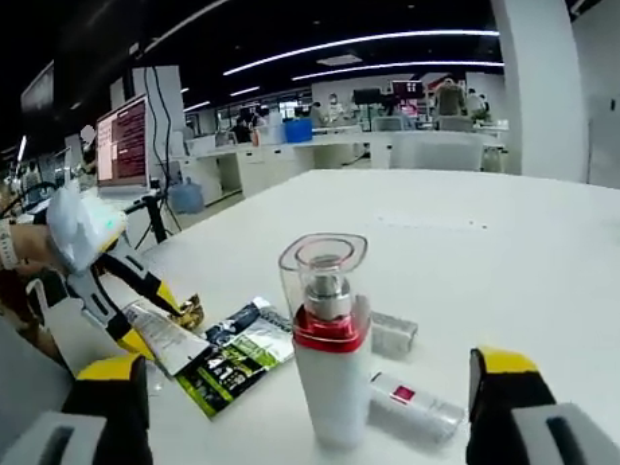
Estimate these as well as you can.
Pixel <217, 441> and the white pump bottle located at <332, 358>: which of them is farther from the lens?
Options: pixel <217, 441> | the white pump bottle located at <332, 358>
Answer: pixel <217, 441>
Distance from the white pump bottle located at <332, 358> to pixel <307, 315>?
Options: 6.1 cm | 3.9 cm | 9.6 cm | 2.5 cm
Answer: 2.5 cm
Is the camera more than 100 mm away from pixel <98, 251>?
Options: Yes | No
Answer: Yes
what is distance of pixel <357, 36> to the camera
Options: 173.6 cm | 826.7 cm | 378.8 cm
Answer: 378.8 cm
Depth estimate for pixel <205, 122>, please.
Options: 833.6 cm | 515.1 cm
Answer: 515.1 cm
